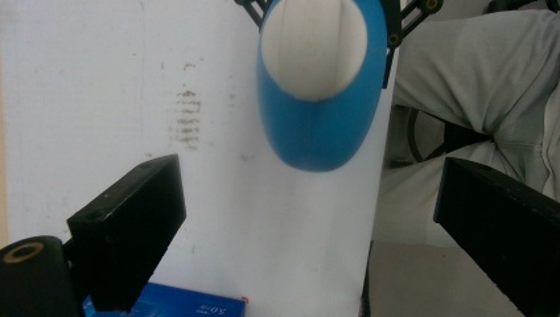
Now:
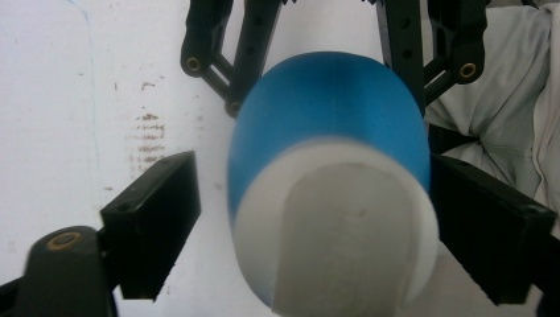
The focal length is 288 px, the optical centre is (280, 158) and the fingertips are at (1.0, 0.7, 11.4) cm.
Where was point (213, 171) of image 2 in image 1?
[239, 142]
